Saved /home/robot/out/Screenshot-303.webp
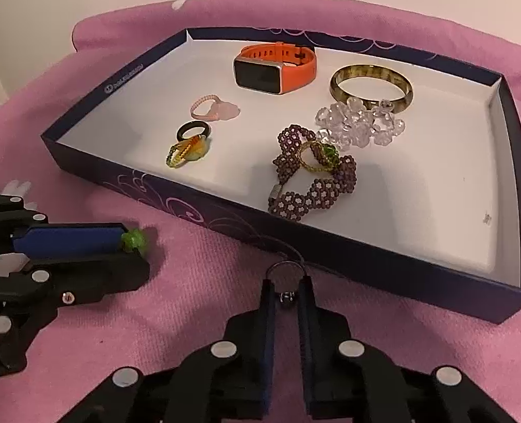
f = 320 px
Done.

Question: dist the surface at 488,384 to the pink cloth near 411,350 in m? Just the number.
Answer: 0.039

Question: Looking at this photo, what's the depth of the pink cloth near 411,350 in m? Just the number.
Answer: 0.105

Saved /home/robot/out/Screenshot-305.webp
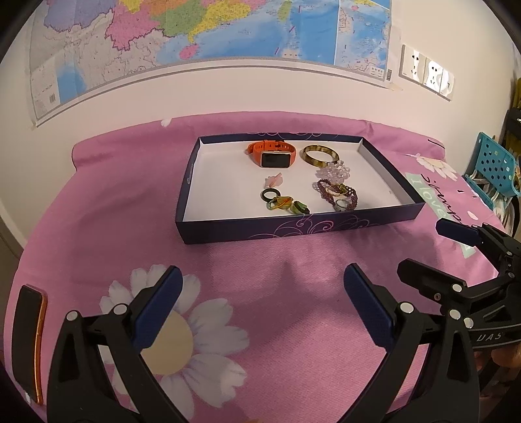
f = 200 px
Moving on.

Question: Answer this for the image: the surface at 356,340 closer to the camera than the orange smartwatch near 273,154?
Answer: Yes.

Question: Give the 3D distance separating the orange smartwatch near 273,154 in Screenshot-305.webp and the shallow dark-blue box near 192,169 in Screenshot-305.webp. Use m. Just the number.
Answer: 0.110

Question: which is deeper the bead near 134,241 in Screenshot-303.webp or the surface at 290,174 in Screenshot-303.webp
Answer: surface at 290,174 in Screenshot-303.webp

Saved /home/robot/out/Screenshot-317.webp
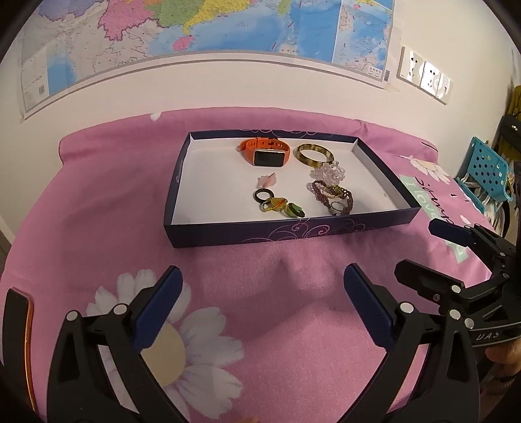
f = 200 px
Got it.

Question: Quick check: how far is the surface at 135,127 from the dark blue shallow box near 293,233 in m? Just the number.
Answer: 0.347

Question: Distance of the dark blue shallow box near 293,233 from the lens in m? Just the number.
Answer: 0.182

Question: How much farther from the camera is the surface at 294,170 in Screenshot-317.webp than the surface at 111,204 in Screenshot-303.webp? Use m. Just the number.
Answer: 0.097

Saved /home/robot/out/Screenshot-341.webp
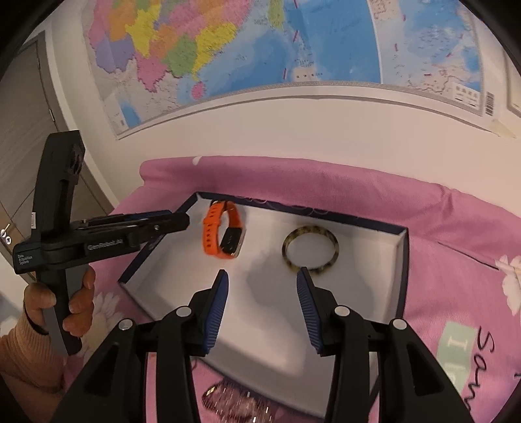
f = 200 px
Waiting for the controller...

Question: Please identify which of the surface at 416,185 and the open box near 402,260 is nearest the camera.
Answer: open box near 402,260

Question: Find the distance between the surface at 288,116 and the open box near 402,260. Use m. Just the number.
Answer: 0.225

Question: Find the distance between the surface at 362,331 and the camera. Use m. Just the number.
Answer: 0.061

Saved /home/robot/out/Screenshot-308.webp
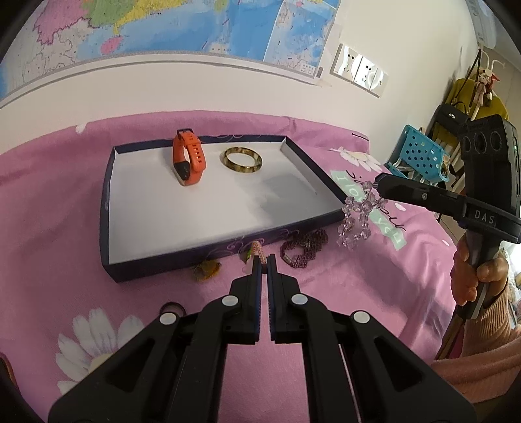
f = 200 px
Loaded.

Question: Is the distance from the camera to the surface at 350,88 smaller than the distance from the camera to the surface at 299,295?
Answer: No.

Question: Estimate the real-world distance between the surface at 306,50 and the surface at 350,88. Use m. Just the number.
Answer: 0.191

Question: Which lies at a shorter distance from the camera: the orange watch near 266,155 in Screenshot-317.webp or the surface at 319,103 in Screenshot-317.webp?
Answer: orange watch near 266,155 in Screenshot-317.webp

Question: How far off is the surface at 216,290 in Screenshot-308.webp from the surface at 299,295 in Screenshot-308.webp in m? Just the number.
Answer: 0.104

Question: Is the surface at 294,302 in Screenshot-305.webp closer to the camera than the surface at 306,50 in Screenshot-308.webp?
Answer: Yes.

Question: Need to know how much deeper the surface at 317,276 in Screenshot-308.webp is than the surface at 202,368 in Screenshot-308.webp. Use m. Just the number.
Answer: 0.156

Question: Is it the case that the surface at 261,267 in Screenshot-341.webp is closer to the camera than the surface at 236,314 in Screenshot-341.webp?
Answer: No.

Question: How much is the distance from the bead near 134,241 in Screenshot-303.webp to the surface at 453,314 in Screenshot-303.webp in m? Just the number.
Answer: 0.147

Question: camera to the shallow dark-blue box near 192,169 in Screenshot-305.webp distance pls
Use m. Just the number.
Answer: 0.246

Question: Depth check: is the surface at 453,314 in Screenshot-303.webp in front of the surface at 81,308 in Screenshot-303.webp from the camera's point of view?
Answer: Yes.

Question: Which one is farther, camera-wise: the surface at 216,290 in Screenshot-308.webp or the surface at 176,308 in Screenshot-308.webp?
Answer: surface at 216,290 in Screenshot-308.webp

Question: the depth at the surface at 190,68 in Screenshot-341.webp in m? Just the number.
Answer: 0.239

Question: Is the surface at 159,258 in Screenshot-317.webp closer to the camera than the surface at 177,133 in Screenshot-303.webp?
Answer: Yes.

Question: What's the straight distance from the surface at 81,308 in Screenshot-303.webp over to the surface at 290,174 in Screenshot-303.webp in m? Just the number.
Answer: 0.131

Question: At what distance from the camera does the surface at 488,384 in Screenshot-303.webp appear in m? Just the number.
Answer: 0.087

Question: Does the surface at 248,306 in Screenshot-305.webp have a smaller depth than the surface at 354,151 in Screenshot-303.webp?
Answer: Yes.

